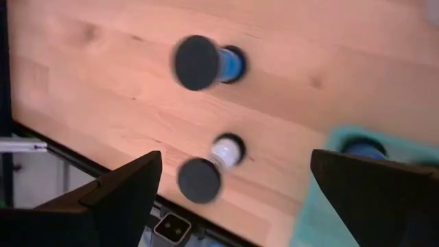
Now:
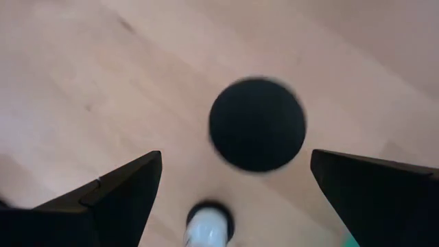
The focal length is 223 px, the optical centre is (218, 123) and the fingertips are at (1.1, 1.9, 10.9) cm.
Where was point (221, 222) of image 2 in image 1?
[235, 146]
